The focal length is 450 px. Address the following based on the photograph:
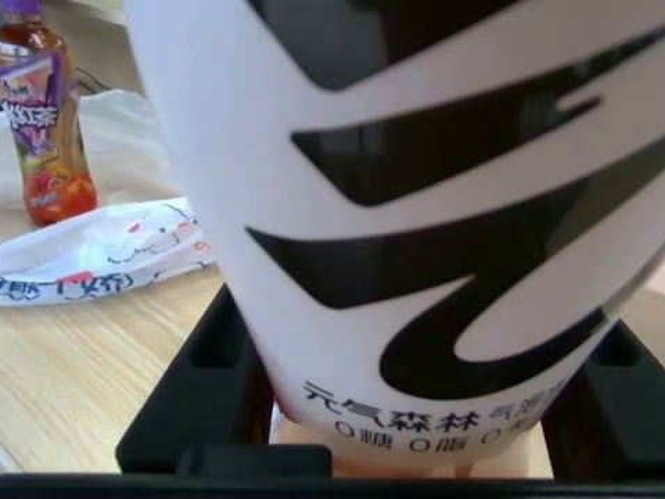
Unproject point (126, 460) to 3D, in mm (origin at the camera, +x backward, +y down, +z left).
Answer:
(-65, 29, 28)

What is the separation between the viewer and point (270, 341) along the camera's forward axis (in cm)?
7.1

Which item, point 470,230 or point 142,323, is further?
point 142,323

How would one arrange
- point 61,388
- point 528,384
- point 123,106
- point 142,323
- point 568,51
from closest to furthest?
point 568,51 → point 528,384 → point 61,388 → point 142,323 → point 123,106

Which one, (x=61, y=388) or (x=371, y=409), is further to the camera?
(x=61, y=388)

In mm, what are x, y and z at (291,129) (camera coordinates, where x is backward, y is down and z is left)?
(-43, -11, 4)

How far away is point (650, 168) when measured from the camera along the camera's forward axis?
4.2 centimetres

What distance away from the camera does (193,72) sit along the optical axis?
45mm

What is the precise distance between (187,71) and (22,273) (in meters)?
0.403

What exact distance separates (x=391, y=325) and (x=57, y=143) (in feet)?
1.639

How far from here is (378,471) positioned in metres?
0.085

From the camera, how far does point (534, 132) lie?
0.128 ft

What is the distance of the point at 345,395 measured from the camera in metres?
0.070

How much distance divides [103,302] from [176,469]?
376 millimetres

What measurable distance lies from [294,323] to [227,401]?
21 millimetres

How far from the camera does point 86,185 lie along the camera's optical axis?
49.7cm

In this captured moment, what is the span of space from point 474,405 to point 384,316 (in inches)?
0.96

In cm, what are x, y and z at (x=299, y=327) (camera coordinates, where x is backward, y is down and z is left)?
(-6.3, 1.1, 0.4)

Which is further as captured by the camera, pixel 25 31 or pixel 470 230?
pixel 25 31

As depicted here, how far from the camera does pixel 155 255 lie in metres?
0.399

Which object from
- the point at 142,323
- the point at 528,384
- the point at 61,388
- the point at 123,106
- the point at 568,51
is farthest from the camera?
the point at 123,106

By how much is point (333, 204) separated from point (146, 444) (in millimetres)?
46

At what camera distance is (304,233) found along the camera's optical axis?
51 mm
